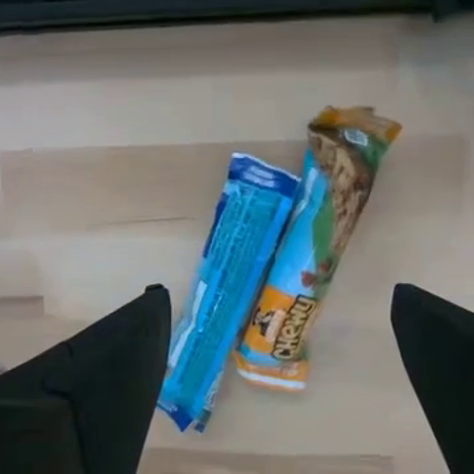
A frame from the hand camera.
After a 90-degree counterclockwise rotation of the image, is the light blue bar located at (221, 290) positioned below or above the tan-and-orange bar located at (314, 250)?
below
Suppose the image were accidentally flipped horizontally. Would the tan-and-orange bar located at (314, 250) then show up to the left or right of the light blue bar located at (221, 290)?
left
